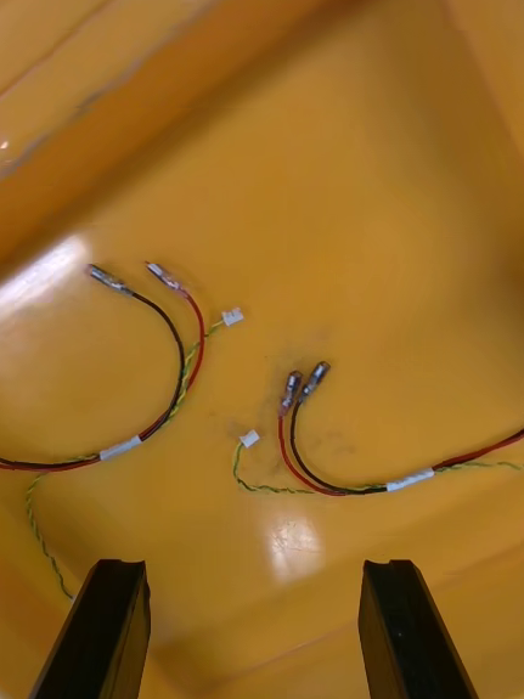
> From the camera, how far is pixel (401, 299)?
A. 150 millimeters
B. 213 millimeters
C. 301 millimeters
B.
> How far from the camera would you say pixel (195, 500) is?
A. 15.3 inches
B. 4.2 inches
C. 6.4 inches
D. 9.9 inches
D.
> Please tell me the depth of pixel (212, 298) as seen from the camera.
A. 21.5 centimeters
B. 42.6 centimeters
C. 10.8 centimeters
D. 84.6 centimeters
A.
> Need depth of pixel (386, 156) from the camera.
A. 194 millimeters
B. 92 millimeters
A.
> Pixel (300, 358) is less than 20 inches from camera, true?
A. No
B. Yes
B.
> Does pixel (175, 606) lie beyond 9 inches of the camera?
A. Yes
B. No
A.
